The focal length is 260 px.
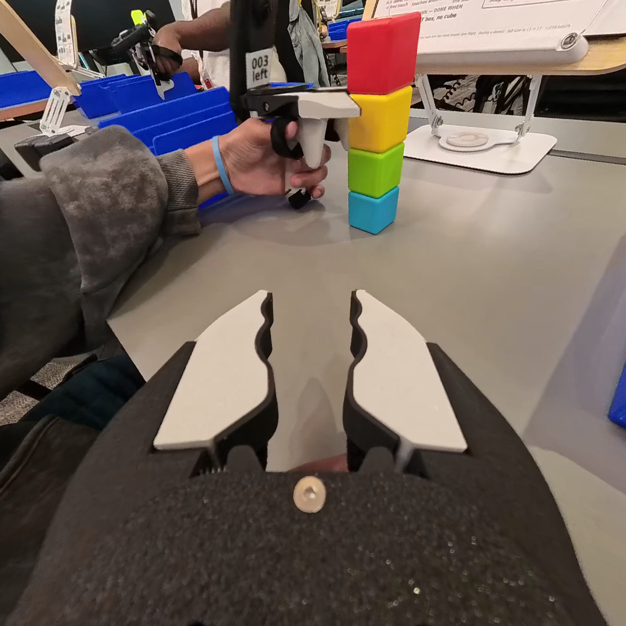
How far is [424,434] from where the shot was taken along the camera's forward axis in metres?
0.064

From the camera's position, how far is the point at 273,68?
1.156 metres

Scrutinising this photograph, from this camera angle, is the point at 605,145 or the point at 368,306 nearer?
the point at 368,306

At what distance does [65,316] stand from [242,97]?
29.1 centimetres

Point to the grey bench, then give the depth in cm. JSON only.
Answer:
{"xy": [440, 288], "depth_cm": 23.9}

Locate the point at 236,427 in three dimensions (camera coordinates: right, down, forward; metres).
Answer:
(-0.019, 0.028, 0.065)

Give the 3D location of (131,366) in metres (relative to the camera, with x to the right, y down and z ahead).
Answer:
(-0.271, 0.080, 0.394)

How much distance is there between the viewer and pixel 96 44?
263.7 cm

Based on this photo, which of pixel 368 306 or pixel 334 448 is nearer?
pixel 368 306

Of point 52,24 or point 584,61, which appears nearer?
point 584,61

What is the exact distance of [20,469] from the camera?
0.261 meters

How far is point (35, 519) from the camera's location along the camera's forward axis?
221 mm

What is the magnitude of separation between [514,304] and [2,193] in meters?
0.441

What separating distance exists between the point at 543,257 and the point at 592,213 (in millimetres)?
108

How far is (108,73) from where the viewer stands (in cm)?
283.3

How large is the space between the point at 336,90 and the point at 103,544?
329 mm

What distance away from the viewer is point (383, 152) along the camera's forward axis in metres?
0.243

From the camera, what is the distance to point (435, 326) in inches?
8.35
